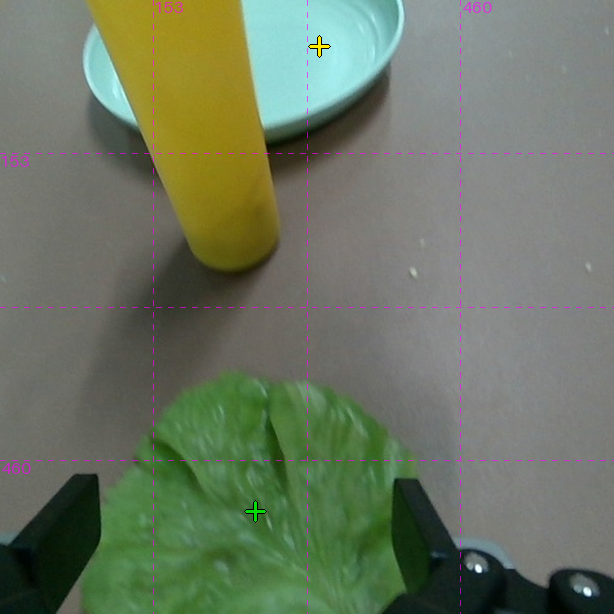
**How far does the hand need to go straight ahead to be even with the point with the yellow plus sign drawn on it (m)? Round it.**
0.18

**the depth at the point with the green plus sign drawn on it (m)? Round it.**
0.17

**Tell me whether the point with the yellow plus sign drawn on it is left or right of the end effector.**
right

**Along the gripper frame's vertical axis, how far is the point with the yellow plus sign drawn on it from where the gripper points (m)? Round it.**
up 0.21

